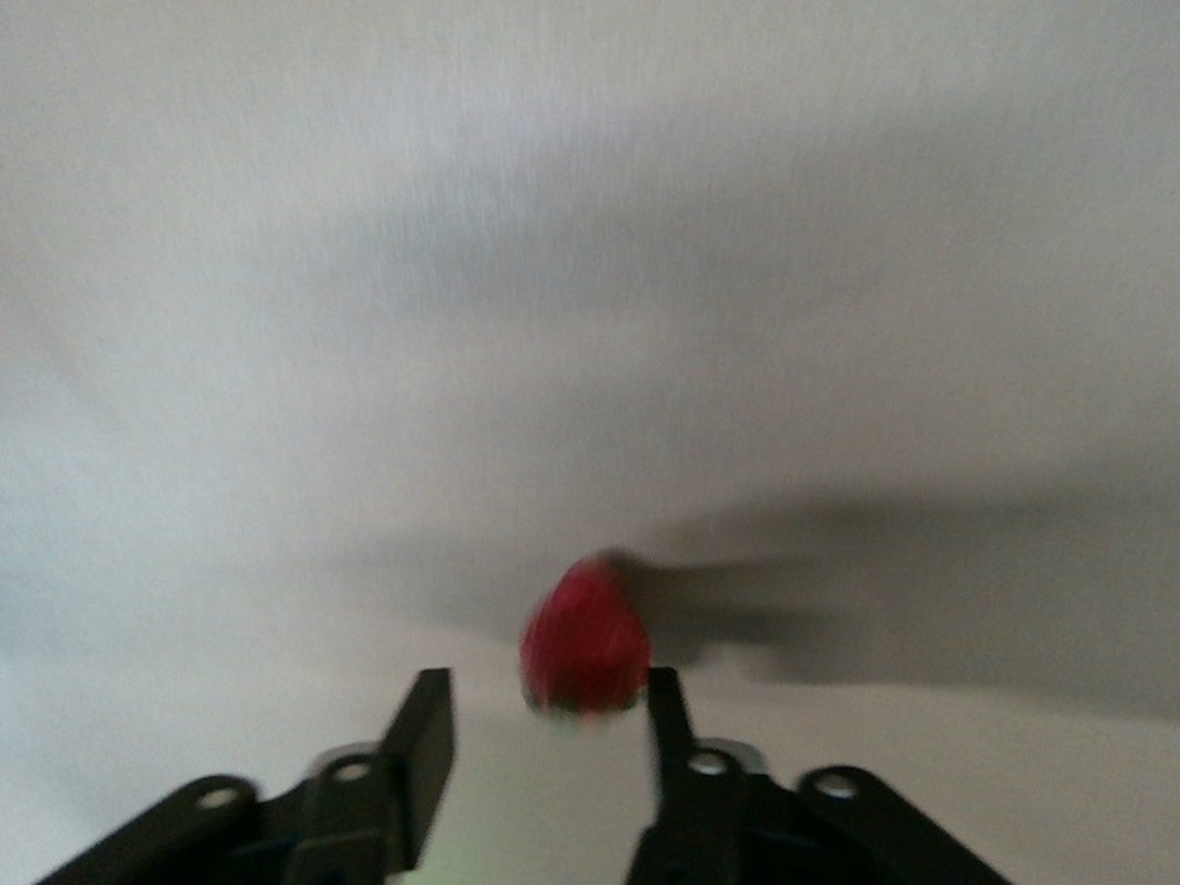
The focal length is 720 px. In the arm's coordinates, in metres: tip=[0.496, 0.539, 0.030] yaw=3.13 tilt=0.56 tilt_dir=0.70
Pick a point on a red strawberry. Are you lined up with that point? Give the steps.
Red strawberry: at (583, 644)
Where the gripper would land: (547, 705)
Offset right in the picture ≈ 0.007 m
Offset up in the picture ≈ 0.018 m
Picture right, in the arm's axes = (cos(yaw), sin(yaw)) = (cos(3.13), sin(3.13)) = (-1.000, 0.012)
Picture up, in the arm's axes = (-sin(yaw), cos(yaw)) = (-0.012, -1.000)
Move = offset right · picture right + offset up · picture up = 0.007 · (-1.000, 0.012) + 0.018 · (-0.012, -1.000) = (-0.007, -0.018) m
Target = tip + move = (0.496, 0.539) + (-0.007, -0.018) = (0.489, 0.521) m
Distance to move = √((-0.007)² + (-0.018)²) = 0.019 m
Lined up (within 0.02 m)? 0.019 < 0.02, so yes
